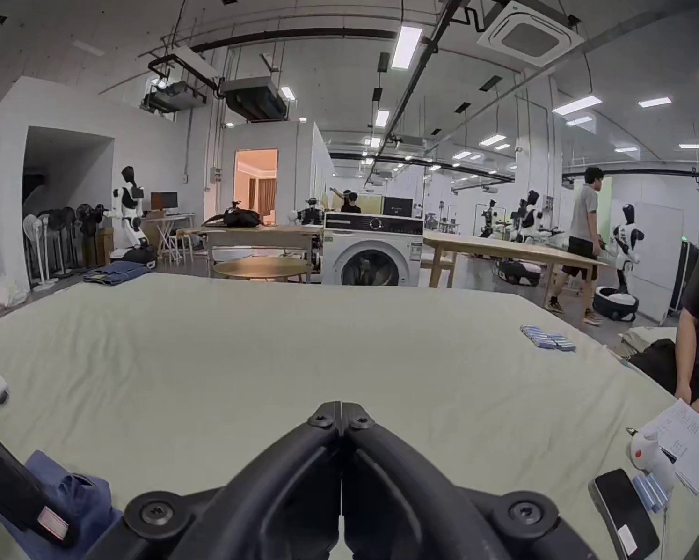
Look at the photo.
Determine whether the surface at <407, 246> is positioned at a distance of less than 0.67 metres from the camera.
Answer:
no
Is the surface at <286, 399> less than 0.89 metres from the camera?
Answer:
yes
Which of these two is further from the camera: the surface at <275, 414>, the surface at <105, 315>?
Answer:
the surface at <105, 315>
